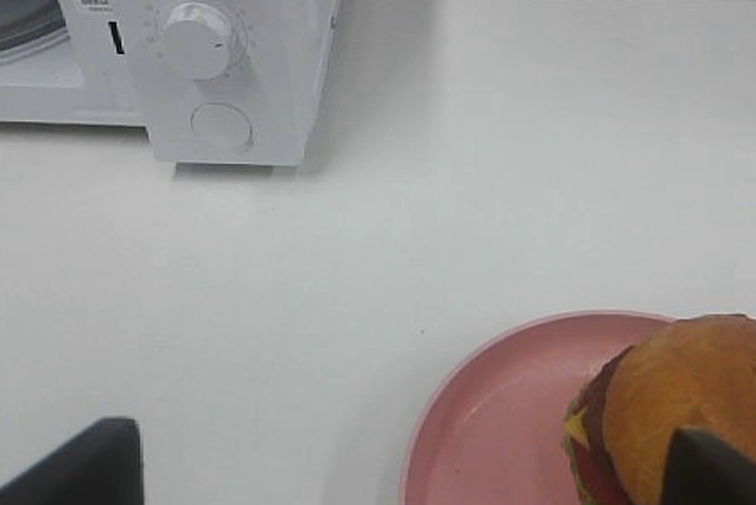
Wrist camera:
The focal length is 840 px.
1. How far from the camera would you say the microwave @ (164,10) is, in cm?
44.3 centimetres
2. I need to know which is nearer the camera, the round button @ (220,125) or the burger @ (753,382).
The burger
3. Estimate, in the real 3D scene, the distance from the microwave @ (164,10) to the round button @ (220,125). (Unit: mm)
77 millimetres
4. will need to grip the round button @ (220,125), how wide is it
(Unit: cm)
3.4 centimetres
